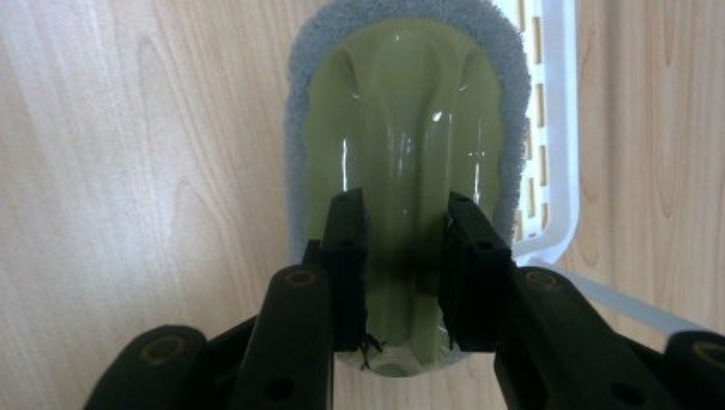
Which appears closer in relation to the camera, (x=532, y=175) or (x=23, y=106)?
(x=23, y=106)

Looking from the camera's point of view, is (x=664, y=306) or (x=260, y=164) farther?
(x=664, y=306)

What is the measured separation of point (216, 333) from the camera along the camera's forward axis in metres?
0.18

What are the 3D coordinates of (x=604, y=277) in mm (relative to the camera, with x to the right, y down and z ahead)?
(160, 48, 244)

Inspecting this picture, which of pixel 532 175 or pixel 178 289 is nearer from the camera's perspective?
pixel 178 289

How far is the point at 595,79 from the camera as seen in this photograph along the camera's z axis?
0.699 feet

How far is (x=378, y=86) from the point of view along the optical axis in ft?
0.28

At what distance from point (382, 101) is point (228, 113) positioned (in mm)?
100

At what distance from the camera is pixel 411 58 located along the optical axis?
87mm

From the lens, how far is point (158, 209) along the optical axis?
16.1 centimetres

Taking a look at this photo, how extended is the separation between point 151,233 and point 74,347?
0.06 m

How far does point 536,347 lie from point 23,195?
0.19 meters

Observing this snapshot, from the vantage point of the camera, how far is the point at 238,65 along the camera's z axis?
6.29 inches

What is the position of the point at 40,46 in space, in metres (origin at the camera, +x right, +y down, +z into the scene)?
(-0.121, -0.060, 0.139)

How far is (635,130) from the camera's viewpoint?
228 mm

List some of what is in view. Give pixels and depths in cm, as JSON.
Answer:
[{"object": "white slotted rack", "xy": [558, 128], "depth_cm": 19.0}, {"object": "scrubber", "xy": [402, 111], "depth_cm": 8.7}]

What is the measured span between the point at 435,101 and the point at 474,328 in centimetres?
5.2

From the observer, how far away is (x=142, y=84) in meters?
0.15
